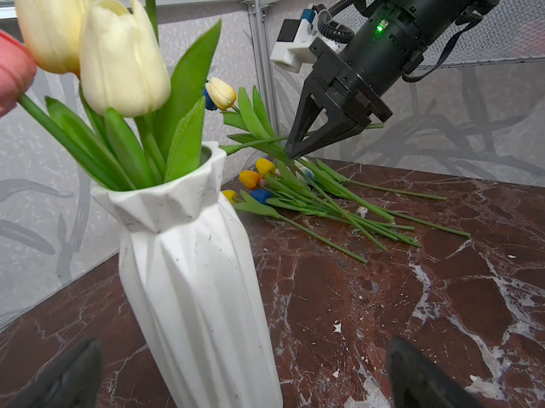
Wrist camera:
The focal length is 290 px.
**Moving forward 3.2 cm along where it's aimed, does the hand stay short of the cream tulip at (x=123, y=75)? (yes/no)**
Yes

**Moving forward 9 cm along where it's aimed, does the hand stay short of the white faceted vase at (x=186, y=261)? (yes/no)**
No

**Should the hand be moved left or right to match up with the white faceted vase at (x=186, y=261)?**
Left

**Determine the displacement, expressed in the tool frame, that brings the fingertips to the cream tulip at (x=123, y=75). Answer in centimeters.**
Left: 4.6 cm, up: 7.4 cm and forward: 6.0 cm

